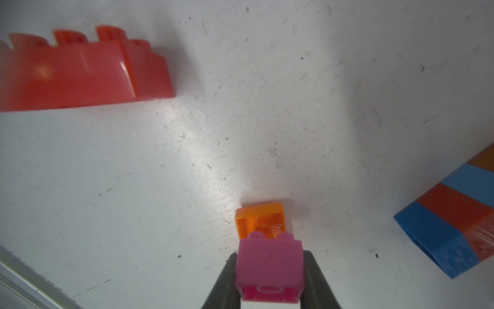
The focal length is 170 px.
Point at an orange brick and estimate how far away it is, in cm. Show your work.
Pixel: (259, 218)
Edges: (236, 226), (285, 218)
Size in pixels = √((285 − 236)² + (226 − 218)²) = 50 px
Physical size ≈ 3.2 cm
Distance from the camera = focal length × physical size ÷ size in pixels = 170 × 3.2 ÷ 50 = 10.9 cm
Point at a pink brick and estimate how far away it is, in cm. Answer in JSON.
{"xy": [268, 268], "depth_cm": 7.7}
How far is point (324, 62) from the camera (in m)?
0.093
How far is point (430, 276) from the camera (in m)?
0.150
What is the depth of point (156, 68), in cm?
8.1
